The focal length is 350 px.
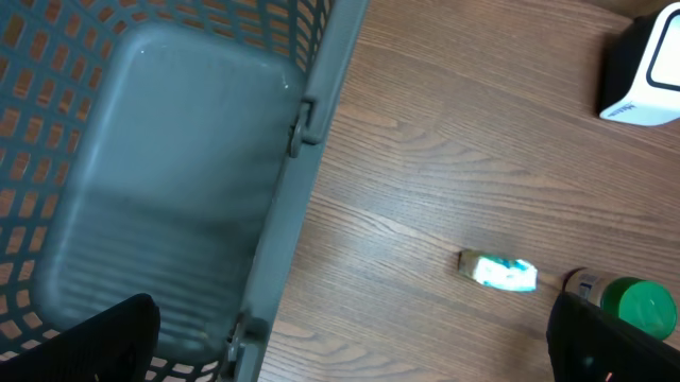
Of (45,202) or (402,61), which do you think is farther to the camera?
(402,61)

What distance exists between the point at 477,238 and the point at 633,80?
0.259 m

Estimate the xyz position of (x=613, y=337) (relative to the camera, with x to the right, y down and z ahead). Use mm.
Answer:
(55, 30, 69)

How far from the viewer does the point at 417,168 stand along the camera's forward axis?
445 mm

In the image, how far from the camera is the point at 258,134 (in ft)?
1.335

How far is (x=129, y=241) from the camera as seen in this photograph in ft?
1.271

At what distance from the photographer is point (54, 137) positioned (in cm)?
34.5

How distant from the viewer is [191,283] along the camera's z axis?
0.390 metres

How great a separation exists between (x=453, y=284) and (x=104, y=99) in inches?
18.55

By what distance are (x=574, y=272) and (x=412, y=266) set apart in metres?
0.218

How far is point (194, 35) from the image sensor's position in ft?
1.317

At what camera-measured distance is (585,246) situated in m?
0.454

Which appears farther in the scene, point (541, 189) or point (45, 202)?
point (541, 189)

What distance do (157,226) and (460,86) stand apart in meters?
0.415

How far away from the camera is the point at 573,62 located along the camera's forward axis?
471mm

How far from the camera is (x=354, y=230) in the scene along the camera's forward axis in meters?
0.434

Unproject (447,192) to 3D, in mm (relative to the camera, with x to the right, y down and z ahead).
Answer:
(137, 0, 446)

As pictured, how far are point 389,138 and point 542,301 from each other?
29.1cm

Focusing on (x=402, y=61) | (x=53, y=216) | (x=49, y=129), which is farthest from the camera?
(x=402, y=61)

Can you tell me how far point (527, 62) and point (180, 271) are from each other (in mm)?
518

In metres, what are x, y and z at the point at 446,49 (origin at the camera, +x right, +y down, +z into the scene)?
(0.140, -0.192, 0.460)

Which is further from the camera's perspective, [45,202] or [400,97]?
[400,97]

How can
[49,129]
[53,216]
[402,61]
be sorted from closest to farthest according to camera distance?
1. [49,129]
2. [53,216]
3. [402,61]
